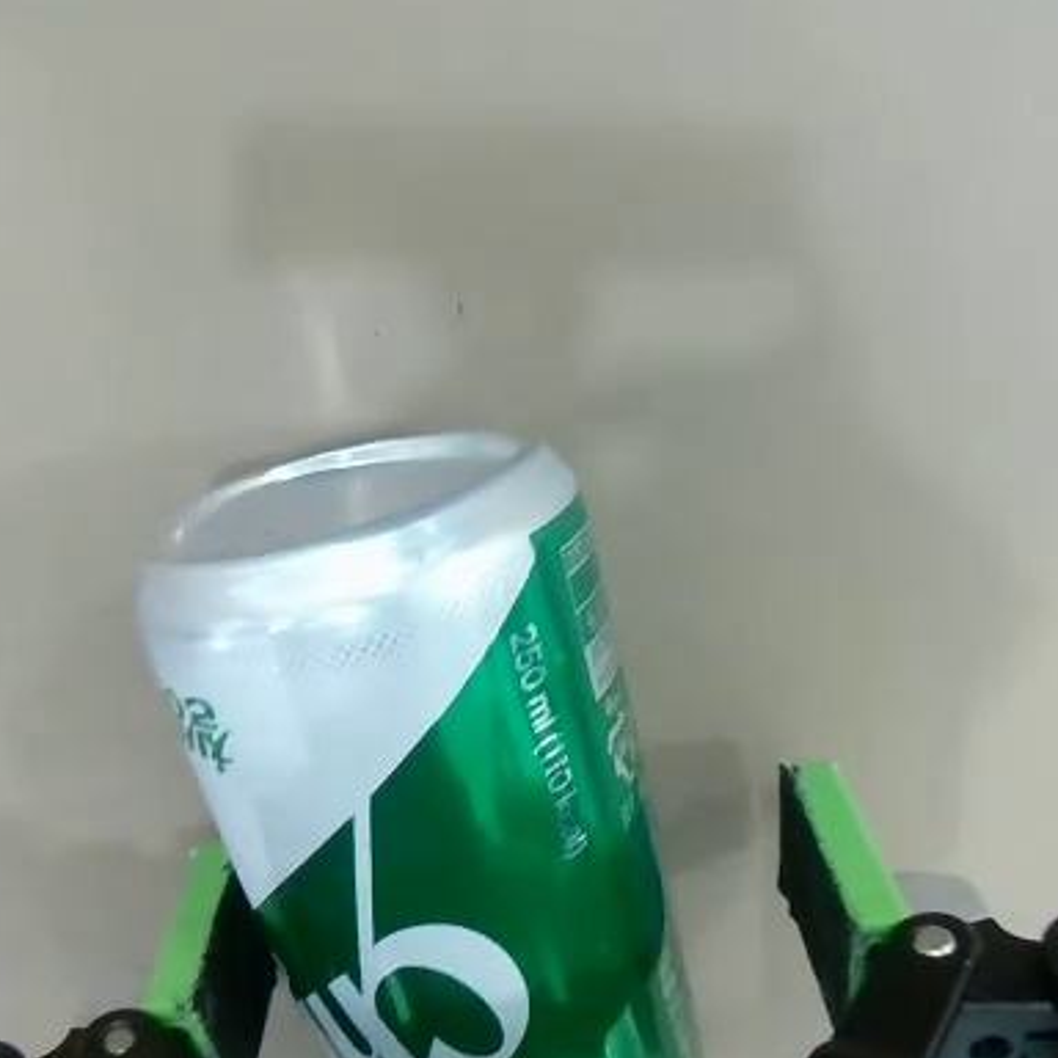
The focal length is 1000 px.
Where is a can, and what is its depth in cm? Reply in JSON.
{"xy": [378, 635], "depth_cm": 9.8}
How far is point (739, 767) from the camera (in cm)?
15.3
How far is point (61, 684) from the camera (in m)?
0.143
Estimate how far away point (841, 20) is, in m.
0.128
